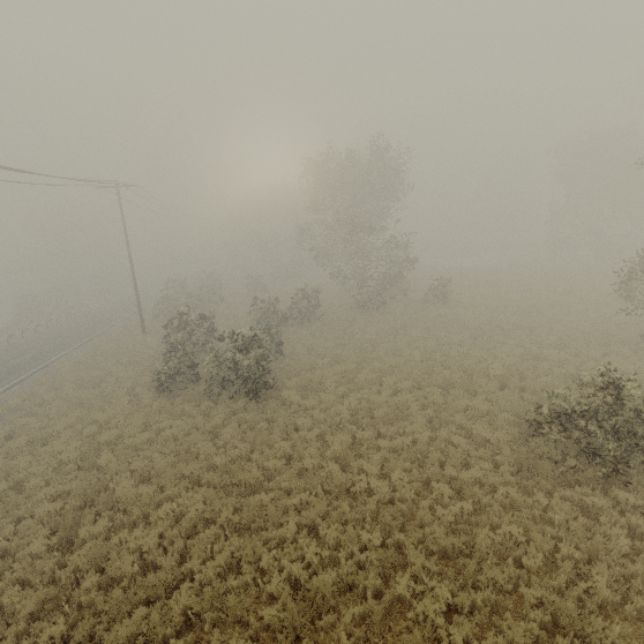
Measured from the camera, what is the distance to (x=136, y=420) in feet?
49.8

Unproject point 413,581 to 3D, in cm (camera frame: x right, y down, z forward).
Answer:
(194, 542, 778)

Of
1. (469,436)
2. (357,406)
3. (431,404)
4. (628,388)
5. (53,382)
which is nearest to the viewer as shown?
(628,388)

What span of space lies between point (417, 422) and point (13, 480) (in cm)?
1375

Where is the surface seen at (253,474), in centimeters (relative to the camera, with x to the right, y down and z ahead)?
(-199, 445, 1088)

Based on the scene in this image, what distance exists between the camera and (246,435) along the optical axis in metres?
12.9

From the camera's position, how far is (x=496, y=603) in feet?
22.8

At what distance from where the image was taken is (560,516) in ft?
27.8

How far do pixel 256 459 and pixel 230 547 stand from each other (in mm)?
3668

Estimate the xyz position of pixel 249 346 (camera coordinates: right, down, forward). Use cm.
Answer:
(-327, 111, 1695)

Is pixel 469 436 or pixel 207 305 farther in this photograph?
pixel 207 305

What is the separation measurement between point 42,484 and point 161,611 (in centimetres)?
720

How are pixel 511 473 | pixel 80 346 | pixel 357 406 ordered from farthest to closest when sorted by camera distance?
pixel 80 346, pixel 357 406, pixel 511 473

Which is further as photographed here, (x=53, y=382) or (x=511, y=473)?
(x=53, y=382)

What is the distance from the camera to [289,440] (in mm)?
13013

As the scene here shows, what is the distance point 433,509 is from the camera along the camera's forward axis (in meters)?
9.56

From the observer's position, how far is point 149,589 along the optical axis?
7842 mm

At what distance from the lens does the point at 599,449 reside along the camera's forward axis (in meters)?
10.2

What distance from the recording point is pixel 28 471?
12933 millimetres

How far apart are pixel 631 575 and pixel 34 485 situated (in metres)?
16.1
